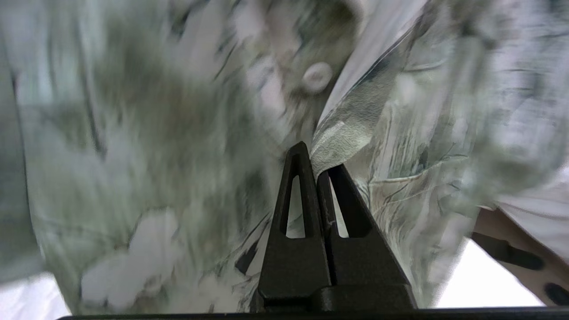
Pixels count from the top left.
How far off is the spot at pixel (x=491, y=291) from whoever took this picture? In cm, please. 53.9 cm
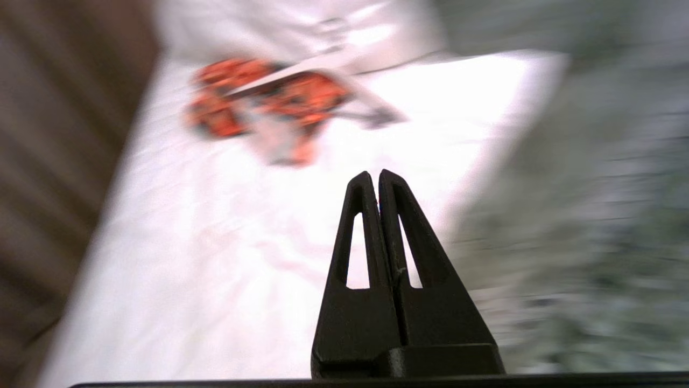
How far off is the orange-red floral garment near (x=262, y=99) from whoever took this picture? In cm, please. 87.0 cm
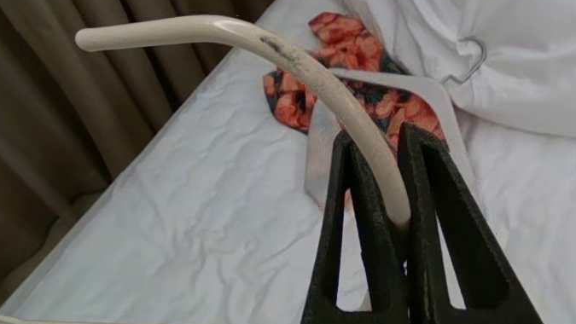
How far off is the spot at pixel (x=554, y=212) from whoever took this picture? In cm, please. 81.6 cm
